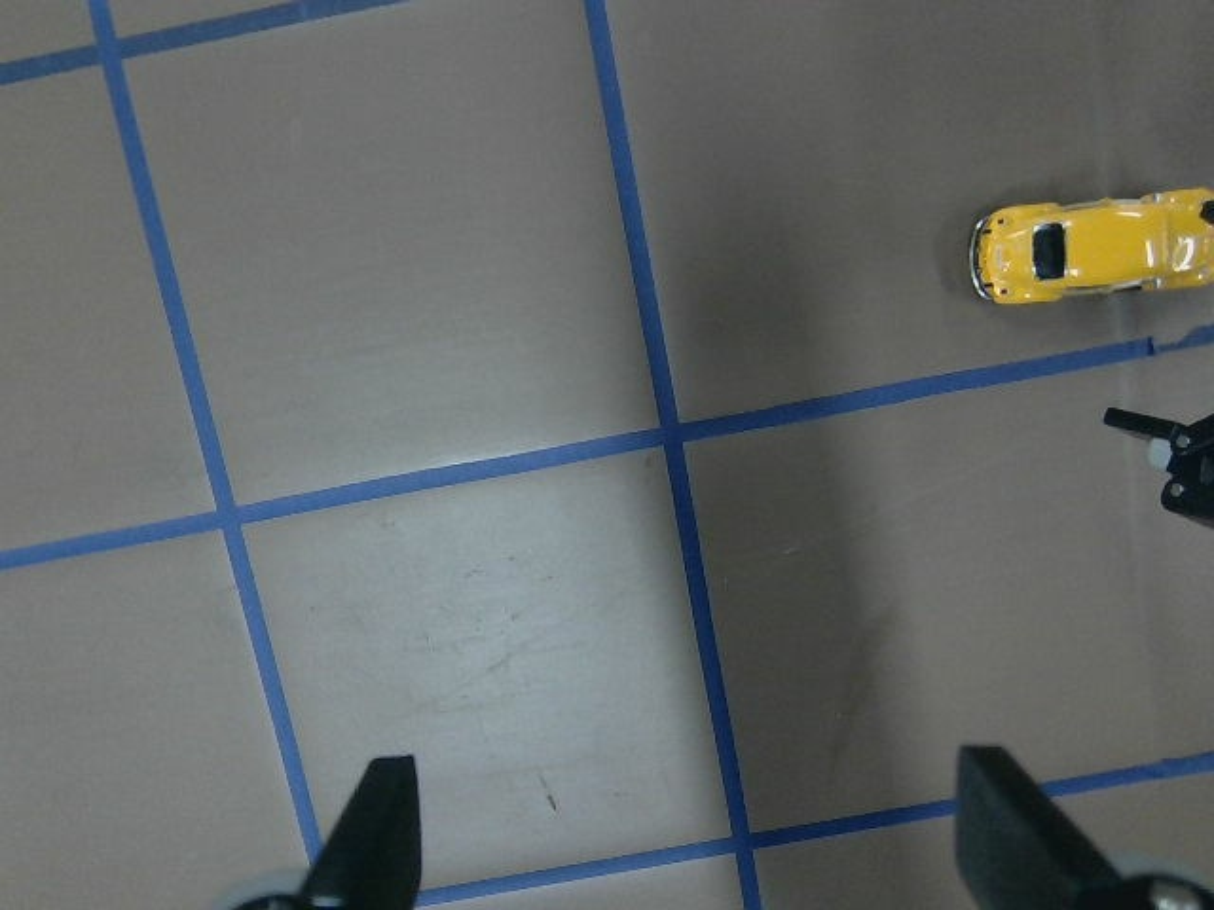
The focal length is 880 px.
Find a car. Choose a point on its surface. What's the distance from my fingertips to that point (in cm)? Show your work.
Where the fingertips would meet: at (680, 772), depth ≈ 16.0 cm
Car: at (1048, 251), depth ≈ 41.6 cm
Ahead = object depth - fingertip depth = 41.6 - 16.0 = 25.6 cm
Right of the fingertips ≈ 19.4 cm
Down from the fingertips ≈ -15.5 cm
Straight-line distance = sqrt(ahead^2 + right^2 + down^2) = sqrt(25.6^2 + 19.4^2 + (-15.5)^2) = 35.7 cm
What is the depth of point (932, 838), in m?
0.503
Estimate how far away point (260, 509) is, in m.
0.470
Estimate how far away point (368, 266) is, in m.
0.449
